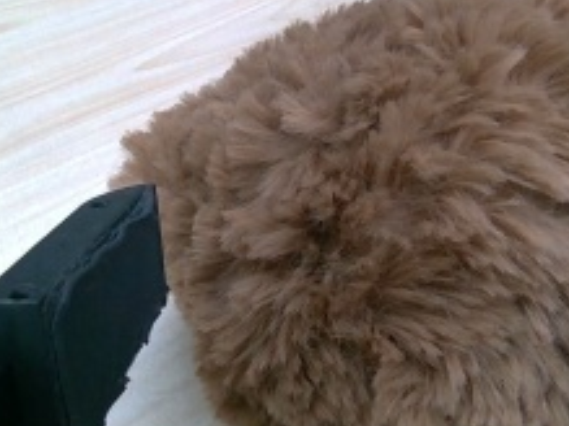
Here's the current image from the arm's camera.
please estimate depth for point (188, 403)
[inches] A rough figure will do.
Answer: I'd say 7 in.
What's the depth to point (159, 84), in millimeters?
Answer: Roughly 253 mm.
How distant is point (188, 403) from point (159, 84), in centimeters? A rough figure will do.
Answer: About 14 cm.
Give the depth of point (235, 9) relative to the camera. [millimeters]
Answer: About 285 mm from the camera.
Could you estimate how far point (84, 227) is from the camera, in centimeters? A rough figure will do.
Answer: Estimated at 8 cm.
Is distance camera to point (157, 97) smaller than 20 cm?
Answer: no
